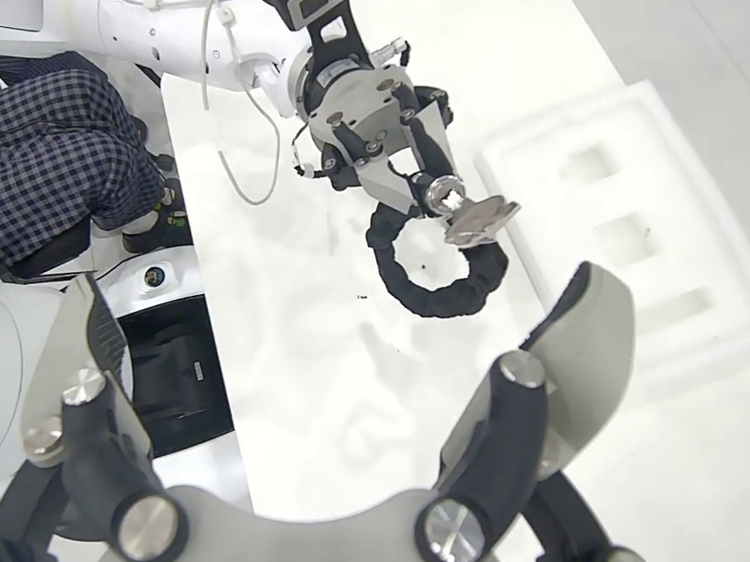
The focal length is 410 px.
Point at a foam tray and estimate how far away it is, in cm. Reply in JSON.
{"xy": [687, 218], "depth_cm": 40.6}
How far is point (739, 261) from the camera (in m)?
0.38
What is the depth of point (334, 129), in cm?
25.8
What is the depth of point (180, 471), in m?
0.81
